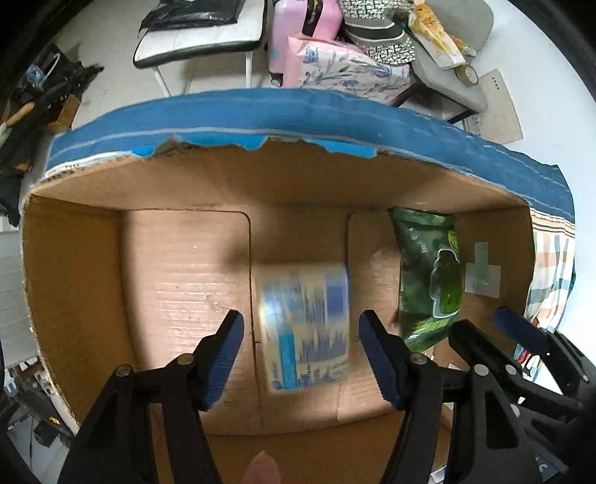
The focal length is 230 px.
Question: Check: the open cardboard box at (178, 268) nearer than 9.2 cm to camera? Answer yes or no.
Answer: no

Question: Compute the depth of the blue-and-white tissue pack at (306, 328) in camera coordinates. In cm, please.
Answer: approximately 15.1 cm

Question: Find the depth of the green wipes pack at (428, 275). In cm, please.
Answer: approximately 16.2 cm

